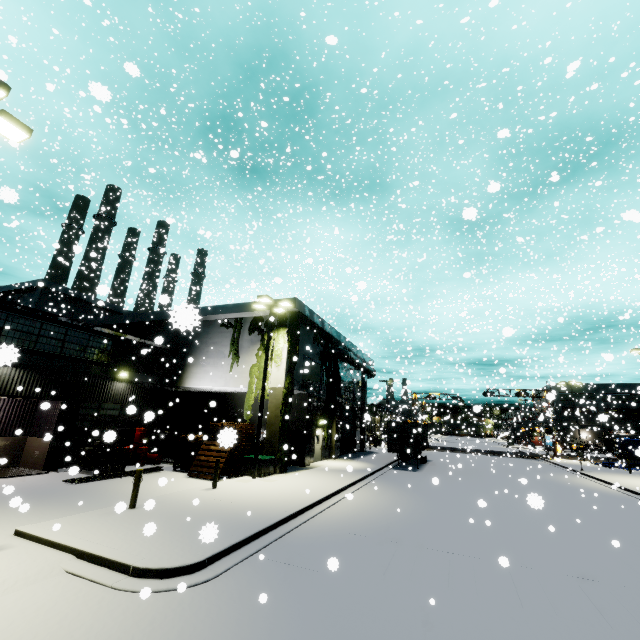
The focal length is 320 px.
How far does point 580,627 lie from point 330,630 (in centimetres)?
465

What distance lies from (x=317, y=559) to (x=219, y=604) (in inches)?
115

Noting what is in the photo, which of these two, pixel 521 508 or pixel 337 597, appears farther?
pixel 521 508

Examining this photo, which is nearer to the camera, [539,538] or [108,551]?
[108,551]

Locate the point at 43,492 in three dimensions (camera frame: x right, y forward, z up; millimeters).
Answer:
(-10713, 12398, -6684)

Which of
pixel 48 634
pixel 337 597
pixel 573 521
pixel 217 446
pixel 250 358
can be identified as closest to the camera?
pixel 48 634

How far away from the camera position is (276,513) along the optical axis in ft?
35.7

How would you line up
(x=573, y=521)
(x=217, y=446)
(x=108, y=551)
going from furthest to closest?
(x=217, y=446), (x=573, y=521), (x=108, y=551)

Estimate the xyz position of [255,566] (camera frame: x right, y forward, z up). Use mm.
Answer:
(-1516, 7520, -5792)

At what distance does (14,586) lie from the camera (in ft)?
19.9

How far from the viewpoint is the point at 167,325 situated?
25.2 metres

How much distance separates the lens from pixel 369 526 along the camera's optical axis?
1095 cm

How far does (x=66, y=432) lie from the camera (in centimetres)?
1709

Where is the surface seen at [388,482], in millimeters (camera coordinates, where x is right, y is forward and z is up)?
(4157, 19422, -9863)

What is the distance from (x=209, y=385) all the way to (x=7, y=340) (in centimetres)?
1083

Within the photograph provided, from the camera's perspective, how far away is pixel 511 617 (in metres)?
6.06

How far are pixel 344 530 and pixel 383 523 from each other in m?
1.78

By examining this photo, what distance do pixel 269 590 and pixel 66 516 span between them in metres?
7.57

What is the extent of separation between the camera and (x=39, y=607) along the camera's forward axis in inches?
218

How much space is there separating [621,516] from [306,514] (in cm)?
1440

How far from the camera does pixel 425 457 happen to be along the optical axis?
29828 mm

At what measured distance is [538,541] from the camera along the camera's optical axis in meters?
10.4

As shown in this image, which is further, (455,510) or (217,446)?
(217,446)
